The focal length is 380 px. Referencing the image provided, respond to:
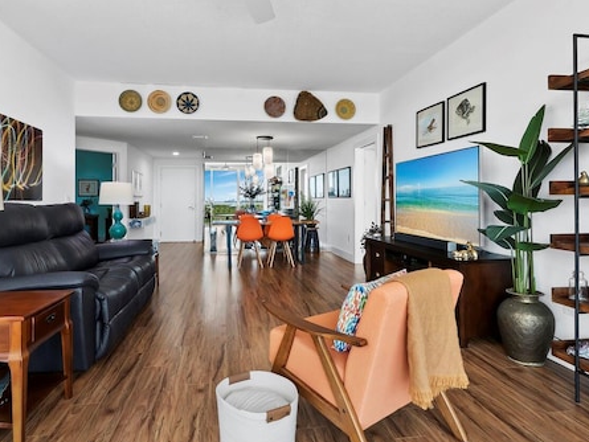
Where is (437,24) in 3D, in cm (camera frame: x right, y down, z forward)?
(124, -172, 324)

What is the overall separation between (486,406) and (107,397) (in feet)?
6.68

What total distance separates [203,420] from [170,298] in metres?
2.43

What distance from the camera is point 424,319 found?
1.51m

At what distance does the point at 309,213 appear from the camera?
739 cm

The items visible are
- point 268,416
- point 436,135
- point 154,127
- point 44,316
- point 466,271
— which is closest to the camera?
point 268,416

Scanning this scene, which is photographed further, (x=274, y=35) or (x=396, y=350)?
(x=274, y=35)

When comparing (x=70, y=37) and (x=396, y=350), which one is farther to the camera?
(x=70, y=37)

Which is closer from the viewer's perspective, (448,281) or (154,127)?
(448,281)

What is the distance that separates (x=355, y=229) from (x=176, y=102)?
3.51 meters

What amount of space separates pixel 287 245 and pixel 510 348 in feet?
12.9

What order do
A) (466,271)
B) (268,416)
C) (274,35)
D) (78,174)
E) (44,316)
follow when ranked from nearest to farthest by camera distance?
(268,416)
(44,316)
(466,271)
(274,35)
(78,174)

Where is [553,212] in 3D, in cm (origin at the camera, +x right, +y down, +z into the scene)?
(177, -7, 270)

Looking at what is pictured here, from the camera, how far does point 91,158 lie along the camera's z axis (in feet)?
22.5

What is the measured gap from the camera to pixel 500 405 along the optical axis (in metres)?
2.17

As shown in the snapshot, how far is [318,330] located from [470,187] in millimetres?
2391

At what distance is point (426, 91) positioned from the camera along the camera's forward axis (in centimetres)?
418

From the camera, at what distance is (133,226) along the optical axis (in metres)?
7.73

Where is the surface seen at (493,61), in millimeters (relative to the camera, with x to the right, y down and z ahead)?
(1642, -1332, 3129)

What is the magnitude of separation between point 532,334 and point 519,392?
1.55 feet

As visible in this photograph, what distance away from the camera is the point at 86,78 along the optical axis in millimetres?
4594

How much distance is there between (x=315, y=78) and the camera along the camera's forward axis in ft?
15.6

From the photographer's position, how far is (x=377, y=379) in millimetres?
1553
